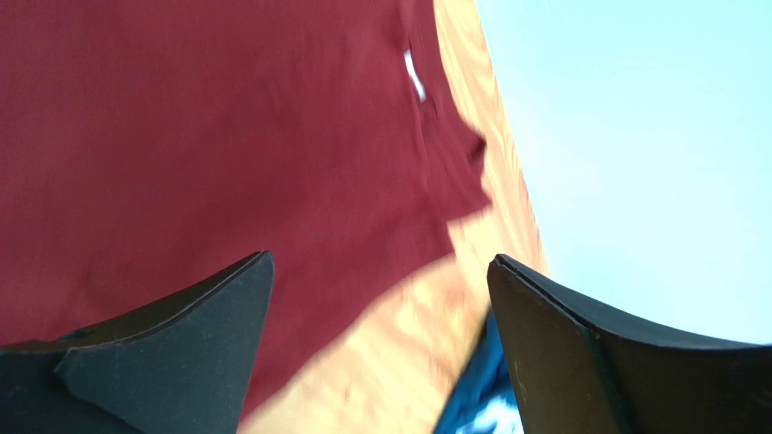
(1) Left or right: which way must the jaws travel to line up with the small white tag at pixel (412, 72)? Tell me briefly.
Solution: Right for the small white tag at pixel (412, 72).
